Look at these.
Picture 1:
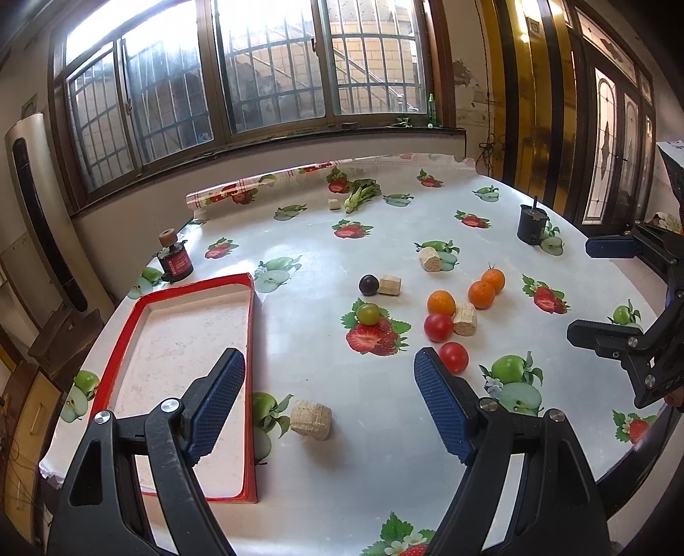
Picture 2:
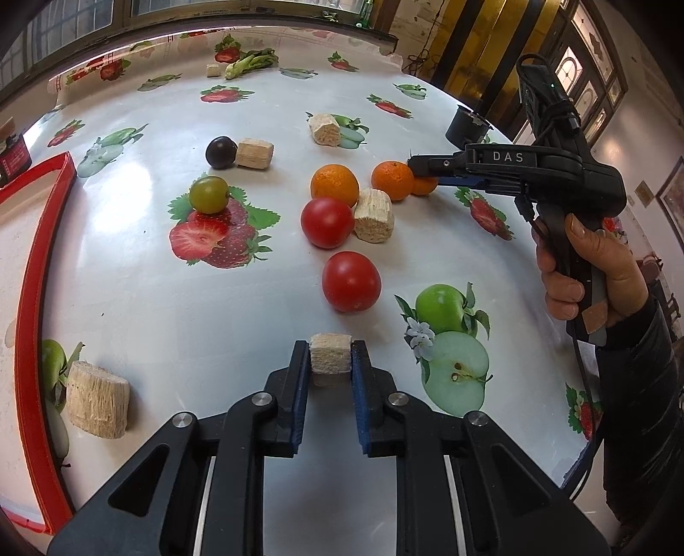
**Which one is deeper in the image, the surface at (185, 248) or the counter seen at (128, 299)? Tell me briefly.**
Looks like the surface at (185, 248).

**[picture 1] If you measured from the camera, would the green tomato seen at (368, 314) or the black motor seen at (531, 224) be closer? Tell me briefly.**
The green tomato, I think.

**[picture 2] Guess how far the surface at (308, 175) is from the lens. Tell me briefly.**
Maybe 8.1 inches.

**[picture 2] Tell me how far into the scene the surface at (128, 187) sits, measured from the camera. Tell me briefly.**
That's 6.3 inches.

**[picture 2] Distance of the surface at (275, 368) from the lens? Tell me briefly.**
The camera is 4.8 inches from the surface at (275, 368).

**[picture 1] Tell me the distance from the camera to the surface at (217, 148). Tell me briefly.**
51.3 inches.

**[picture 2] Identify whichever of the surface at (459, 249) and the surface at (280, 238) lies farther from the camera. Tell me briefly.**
The surface at (459, 249) lies farther out.

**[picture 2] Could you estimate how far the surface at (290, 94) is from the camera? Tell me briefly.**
About 12.1 inches.

